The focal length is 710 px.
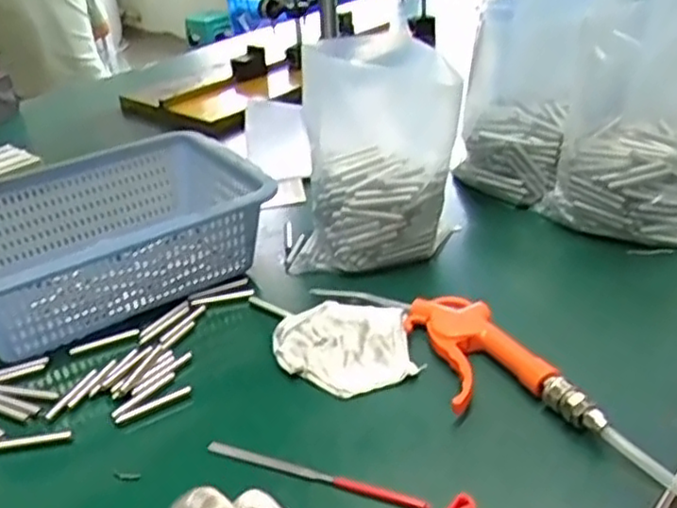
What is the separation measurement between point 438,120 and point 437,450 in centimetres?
28.6

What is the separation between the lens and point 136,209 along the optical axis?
807 mm

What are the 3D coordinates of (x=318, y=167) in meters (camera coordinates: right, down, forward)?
(-0.019, -0.085, 0.696)

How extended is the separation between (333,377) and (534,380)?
0.492ft

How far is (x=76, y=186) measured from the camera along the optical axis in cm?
76.6

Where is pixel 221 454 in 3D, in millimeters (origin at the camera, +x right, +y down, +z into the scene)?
(-81, 139, 492)

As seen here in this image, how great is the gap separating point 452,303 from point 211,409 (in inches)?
8.62

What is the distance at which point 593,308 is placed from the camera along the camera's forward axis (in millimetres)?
762

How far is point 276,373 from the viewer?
0.571 m

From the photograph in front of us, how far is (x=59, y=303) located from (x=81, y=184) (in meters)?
0.150

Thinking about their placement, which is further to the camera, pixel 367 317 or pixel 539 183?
pixel 539 183

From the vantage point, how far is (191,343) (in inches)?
23.75

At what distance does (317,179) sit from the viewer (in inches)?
27.15

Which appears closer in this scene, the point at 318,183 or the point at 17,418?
the point at 17,418

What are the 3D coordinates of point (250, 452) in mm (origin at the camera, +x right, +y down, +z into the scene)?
(-60, 137, 489)

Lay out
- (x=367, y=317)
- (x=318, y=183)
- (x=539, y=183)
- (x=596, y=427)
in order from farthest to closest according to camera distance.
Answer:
(x=539, y=183)
(x=318, y=183)
(x=367, y=317)
(x=596, y=427)

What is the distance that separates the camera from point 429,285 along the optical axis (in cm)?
74.2

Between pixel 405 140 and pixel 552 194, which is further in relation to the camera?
pixel 552 194

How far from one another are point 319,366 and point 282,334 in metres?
0.046

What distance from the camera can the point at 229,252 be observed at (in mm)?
683

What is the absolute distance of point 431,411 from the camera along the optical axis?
0.516 metres

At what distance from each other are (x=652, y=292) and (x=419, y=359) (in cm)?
30.1

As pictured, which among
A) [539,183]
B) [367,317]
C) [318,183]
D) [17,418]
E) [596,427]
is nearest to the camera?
[596,427]
